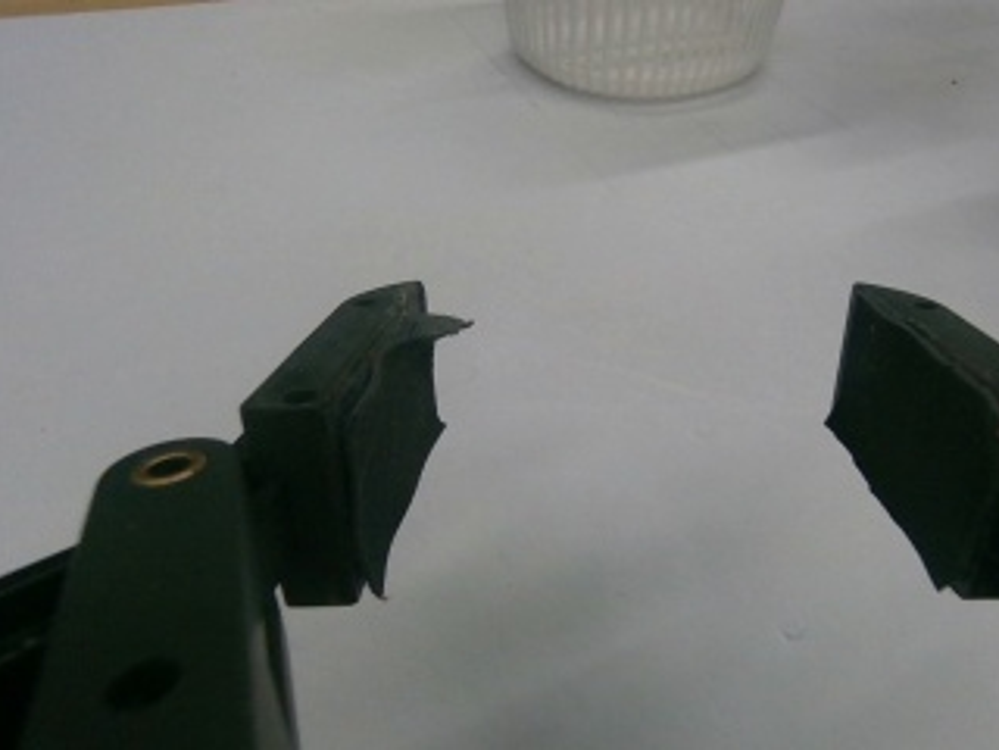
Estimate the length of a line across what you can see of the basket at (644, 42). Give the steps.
Real size ~ 11.8 cm
Edges: (513, 50), (769, 50)
Size in the image = 769 - 513 = 256 px
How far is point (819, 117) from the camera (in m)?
0.30
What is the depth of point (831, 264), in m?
0.23
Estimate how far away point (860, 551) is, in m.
0.16
